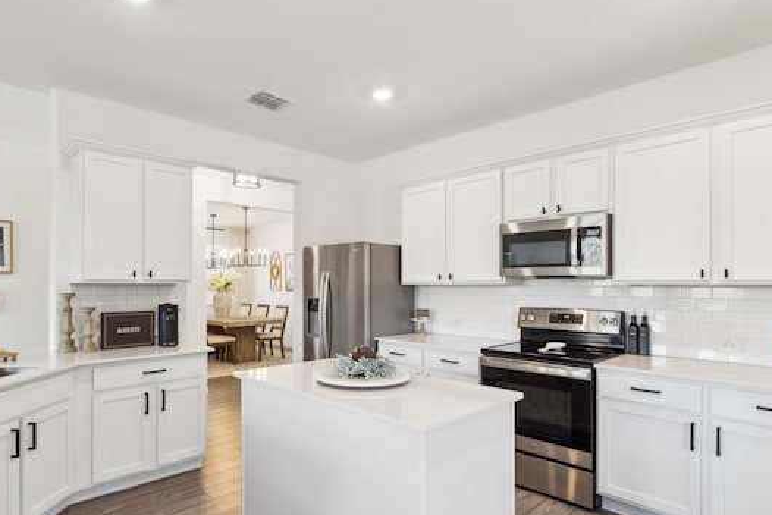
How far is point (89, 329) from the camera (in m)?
3.439
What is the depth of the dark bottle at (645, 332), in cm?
318.6
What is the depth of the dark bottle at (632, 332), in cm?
322.9
